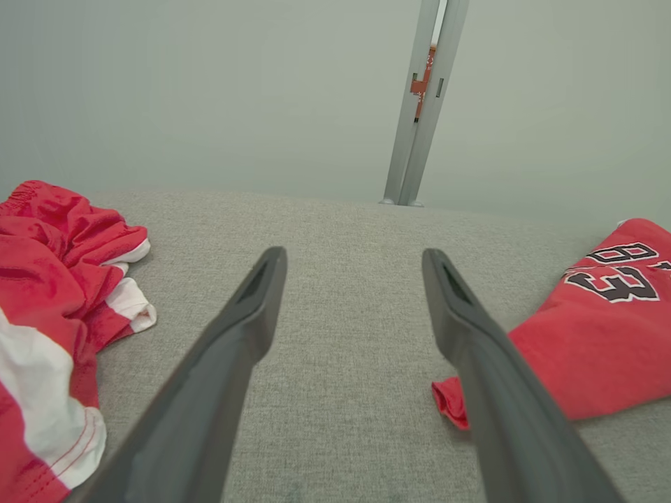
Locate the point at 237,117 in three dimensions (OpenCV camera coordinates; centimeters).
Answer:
(-18.6, -25.7, 64.5)

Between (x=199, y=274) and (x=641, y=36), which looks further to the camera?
(x=641, y=36)

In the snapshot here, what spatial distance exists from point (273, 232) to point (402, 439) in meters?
0.220

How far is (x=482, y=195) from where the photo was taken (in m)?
0.762

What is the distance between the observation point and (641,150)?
0.716m

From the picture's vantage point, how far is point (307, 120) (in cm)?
65.4

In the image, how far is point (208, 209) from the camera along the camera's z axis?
0.376m

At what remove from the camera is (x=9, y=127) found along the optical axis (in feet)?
2.075

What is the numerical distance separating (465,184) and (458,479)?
66.9cm

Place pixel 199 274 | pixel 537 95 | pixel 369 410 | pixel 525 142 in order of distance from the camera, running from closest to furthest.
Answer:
1. pixel 369 410
2. pixel 199 274
3. pixel 537 95
4. pixel 525 142

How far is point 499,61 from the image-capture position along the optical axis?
60.8cm

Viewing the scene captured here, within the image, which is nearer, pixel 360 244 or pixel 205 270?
pixel 205 270

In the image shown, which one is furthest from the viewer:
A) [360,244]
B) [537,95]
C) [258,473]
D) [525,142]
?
[525,142]

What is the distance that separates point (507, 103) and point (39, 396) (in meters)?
0.776

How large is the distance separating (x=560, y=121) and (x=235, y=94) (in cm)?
65.1

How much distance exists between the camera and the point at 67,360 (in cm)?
16.5

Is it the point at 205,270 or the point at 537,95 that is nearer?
the point at 205,270

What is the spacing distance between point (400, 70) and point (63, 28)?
0.585 meters

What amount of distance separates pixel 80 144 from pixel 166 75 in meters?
0.231

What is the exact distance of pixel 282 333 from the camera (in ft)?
0.778

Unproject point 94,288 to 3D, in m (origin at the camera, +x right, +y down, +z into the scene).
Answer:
(-0.158, 0.025, 0.225)

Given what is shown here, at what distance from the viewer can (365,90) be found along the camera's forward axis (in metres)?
0.628

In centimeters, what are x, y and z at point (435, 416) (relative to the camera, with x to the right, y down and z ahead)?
(5.9, 9.7, 20.1)
